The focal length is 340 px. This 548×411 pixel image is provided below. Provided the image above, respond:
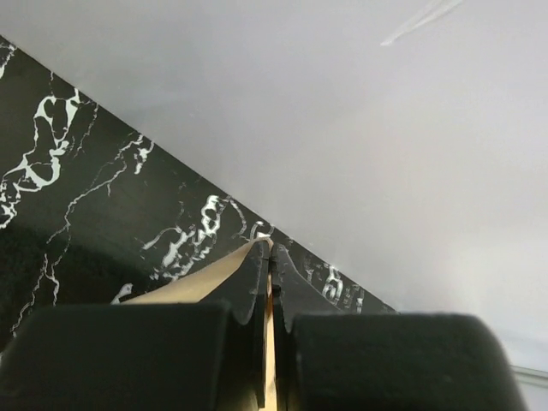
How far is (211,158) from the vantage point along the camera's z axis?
1.035ft

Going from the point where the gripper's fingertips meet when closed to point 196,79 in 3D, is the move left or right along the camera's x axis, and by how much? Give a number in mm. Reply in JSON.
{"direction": "left", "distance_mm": 51}

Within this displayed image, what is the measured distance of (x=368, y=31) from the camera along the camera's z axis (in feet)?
0.509

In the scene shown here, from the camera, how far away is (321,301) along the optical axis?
0.273ft

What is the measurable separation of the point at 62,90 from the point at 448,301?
54.8cm

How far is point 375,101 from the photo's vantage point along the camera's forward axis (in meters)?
0.192

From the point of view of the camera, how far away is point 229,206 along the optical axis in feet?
1.229

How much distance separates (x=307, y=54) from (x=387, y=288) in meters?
0.440

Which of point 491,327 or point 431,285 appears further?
point 431,285

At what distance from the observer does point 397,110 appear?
19.3cm

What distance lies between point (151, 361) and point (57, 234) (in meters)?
0.266

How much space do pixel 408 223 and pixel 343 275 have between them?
0.743ft

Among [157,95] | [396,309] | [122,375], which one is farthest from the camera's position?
[396,309]

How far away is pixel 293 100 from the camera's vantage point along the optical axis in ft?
0.699

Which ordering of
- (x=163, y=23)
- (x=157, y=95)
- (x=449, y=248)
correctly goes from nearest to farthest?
(x=163, y=23)
(x=157, y=95)
(x=449, y=248)

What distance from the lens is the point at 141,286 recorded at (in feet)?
0.967

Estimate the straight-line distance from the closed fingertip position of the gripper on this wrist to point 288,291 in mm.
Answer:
66

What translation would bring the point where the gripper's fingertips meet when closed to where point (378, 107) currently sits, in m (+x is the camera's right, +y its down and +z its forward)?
(0.062, -0.079, 0.047)

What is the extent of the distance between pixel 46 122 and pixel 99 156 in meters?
0.044

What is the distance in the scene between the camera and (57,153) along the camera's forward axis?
10.18 inches

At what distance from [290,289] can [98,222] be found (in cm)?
24.3

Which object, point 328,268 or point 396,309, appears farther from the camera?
point 396,309

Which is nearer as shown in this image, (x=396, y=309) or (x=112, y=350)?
(x=112, y=350)

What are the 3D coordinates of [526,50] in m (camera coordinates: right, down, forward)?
(0.107, -0.068, 0.141)

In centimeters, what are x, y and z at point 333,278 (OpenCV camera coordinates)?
(8.8, 10.6, 50.4)

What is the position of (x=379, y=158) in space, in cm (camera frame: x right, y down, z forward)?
(7.5, -3.6, 23.9)

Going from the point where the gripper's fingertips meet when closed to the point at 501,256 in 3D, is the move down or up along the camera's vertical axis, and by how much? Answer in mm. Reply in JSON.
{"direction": "down", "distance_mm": 27}
